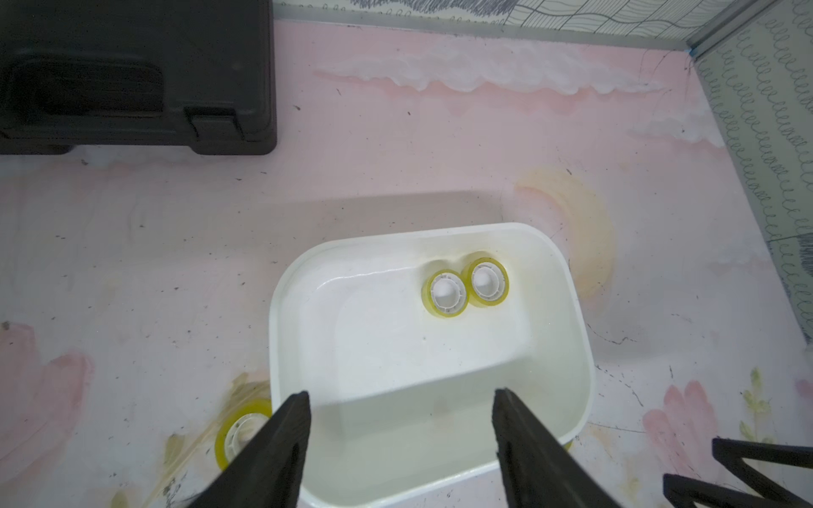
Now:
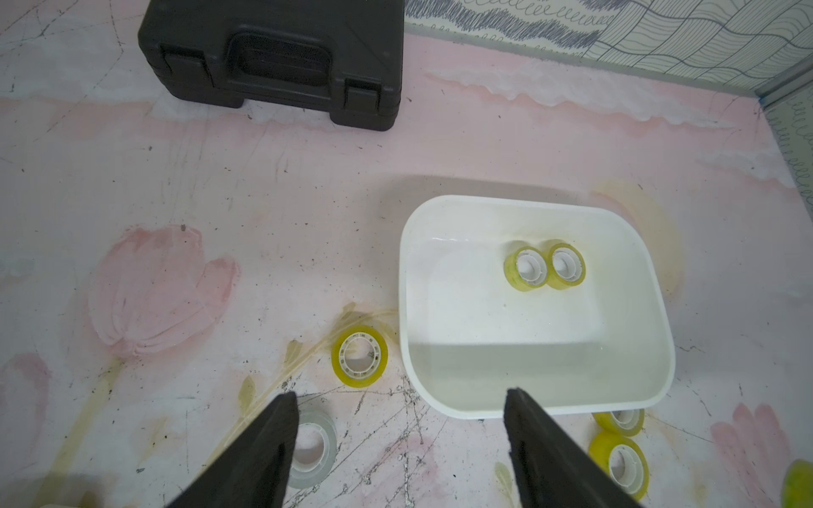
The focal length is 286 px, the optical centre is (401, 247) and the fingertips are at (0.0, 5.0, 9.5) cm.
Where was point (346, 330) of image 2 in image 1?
[237, 409]
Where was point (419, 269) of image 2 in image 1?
[320, 318]
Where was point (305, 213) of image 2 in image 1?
[173, 275]
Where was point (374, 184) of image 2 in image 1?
[260, 222]
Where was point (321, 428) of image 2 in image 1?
out of view
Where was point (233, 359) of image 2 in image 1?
[96, 475]
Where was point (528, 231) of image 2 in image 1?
[444, 250]
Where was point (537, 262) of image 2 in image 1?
[456, 284]
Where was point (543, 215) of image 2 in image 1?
[451, 239]
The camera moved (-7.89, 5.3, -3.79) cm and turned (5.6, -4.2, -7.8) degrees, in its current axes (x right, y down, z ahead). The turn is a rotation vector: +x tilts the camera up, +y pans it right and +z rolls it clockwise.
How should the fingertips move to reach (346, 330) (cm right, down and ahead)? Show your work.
In image 1: (237, 409)
Lens distortion: small
Corrected for the turn = (237, 409) rotated by (-5.6, 4.2, 7.8) degrees = (233, 417)
Parallax in x = 233 - 346 = -113 px
Pixels from centre = 233 - 401 = -168 px
Depth = (focal length × move right - pixels from centre × move ahead) / parallax = (286 × (-7.89) - (-168) × (-3.79)) / (-113) = (-2256.54 - 636.72) / (-113) = -2893.26 / (-113) = 25.6 cm
Right of the camera ≈ -5.0 cm
Down from the camera ≈ 7.0 cm
Offset = (right, down, depth) - fingertips = (-5.0, 7.0, 25.6) - (0.0, 5.0, 9.5) = (-5.0, 2.0, 16.1) cm
Would the fingertips close on that exact spot? no
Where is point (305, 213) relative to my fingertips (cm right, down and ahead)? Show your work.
In image 1: (173, 275)
Lens distortion: small
Corrected for the turn = (173, 275) rotated by (-5.6, 4.2, 7.8) degrees = (200, 273)
Parallax in x = 200 - 305 = -105 px
Pixels from centre = 200 - 401 = -201 px
Depth = (focal length × move right - pixels from centre × move ahead) / parallax = (286 × (-7.89) - (-201) × (-3.79)) / (-105) = (-2256.54 - 761.79) / (-105) = -3018.33 / (-105) = 28.7 cm
Right of the camera ≈ -9.7 cm
Down from the camera ≈ -3.2 cm
Offset = (right, down, depth) - fingertips = (-9.7, -3.2, 28.7) - (0.0, 5.0, 9.5) = (-9.7, -8.2, 19.2) cm
Would the fingertips close on that exact spot? no
